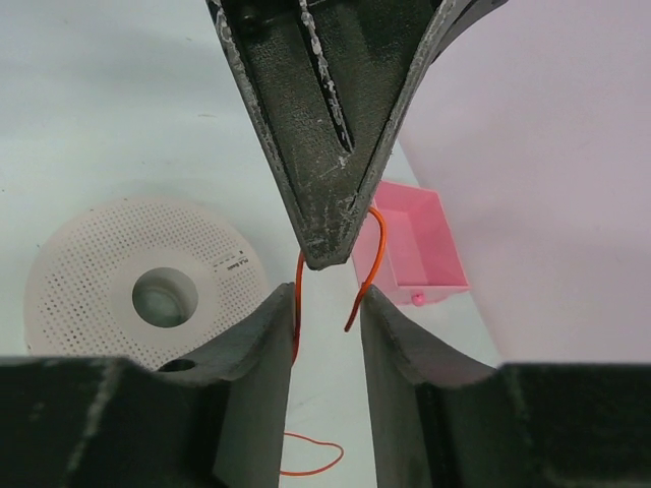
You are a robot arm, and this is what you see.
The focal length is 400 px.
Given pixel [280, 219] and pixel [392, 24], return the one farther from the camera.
Of pixel [280, 219] and pixel [392, 24], the one farther from the camera is pixel [280, 219].
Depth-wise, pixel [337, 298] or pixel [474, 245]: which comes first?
Measured from the camera, the closer of pixel [337, 298] and pixel [474, 245] is pixel [337, 298].
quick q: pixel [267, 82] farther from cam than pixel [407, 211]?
no
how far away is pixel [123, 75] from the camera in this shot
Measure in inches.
In this image, the depth of pixel [123, 75] is roughly 19.2 inches.
